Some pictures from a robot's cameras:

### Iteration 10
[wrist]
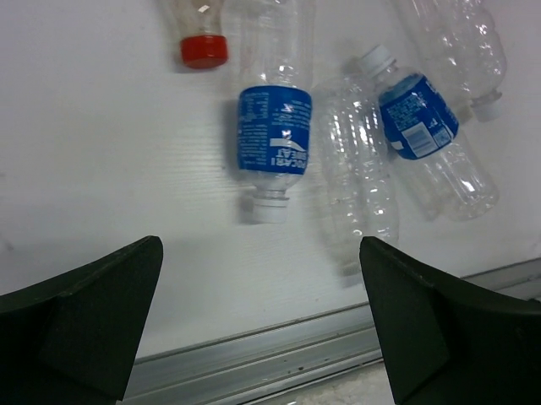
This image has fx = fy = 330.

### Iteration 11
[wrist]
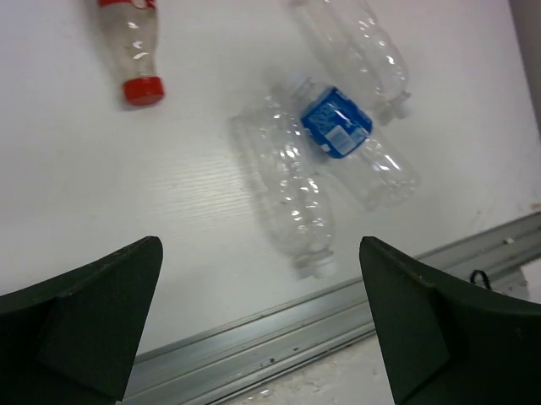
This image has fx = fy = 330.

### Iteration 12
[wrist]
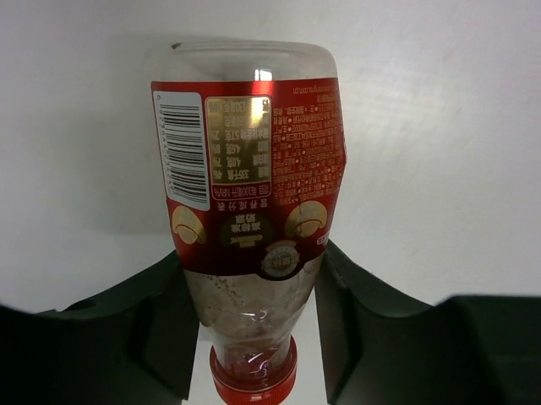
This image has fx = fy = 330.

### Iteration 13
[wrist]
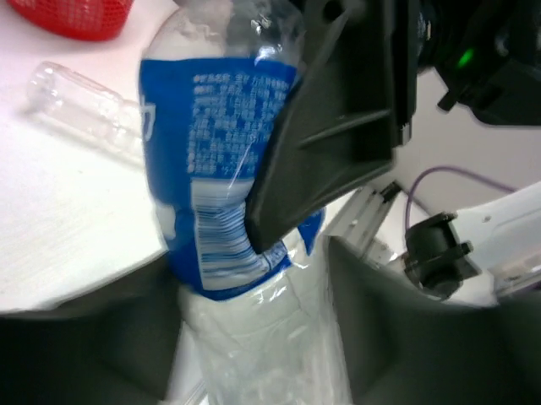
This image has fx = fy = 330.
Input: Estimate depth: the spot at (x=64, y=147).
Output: Roughly 40.0 centimetres
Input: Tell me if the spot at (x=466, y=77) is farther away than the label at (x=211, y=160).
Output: Yes
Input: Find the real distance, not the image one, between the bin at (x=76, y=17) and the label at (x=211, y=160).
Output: Roughly 54.2 centimetres
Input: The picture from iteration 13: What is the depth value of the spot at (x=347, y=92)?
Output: Roughly 12.2 centimetres
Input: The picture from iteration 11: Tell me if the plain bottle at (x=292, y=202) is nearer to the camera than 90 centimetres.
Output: Yes
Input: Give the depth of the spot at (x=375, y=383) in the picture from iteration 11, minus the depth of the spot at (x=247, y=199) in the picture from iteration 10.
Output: 10.6 centimetres
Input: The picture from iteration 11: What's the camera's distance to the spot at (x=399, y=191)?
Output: Roughly 47.3 centimetres
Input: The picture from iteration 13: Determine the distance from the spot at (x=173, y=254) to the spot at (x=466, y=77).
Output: Roughly 20.2 centimetres
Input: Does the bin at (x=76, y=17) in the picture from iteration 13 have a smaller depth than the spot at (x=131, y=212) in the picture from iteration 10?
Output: No
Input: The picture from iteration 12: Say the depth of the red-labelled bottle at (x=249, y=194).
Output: Roughly 9.4 centimetres
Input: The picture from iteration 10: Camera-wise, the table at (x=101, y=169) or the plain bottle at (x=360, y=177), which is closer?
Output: The table
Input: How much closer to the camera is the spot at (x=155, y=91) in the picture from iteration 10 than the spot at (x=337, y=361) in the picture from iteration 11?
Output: 12.5 centimetres
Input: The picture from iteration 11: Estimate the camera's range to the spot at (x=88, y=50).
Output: Roughly 33.5 centimetres
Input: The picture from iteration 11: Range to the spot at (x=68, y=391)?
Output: Roughly 8.4 centimetres
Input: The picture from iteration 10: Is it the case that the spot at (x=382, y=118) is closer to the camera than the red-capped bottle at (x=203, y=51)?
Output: No
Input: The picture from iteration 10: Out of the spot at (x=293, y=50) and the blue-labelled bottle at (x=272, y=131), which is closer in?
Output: The blue-labelled bottle at (x=272, y=131)
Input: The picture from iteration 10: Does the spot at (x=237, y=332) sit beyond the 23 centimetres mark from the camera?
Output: Yes
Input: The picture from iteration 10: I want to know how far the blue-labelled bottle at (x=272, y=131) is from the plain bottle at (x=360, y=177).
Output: Roughly 13.9 centimetres
